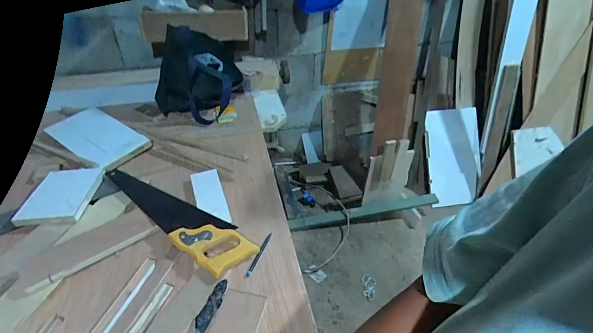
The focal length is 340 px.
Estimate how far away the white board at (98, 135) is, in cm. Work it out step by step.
Edge pixels: (44, 129), (151, 146)
Real size across the line of sight ≈ 28.3 cm
Size in pixels = √((151 - 44)² + (146 - 129)²) = 108 px
Distance from the camera = focal length × real size / size in pixels = 340 × 28.3 / 108 = 89.1 cm
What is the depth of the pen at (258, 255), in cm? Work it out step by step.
Edge pixels: (270, 233), (246, 277)
Real size across the line of sight ≈ 9.6 cm
Size in pixels = √((270 - 246)² + (277 - 233)²) = 50 px
Distance from the camera = focal length × real size / size in pixels = 340 × 9.6 / 50 = 65.3 cm
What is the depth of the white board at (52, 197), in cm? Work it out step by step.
Edge pixels: (12, 222), (103, 169)
Real size across the line of sight ≈ 22.5 cm
Size in pixels = √((103 - 12)² + (222 - 169)²) = 105 px
Distance from the camera = focal length × real size / size in pixels = 340 × 22.5 / 105 = 72.9 cm
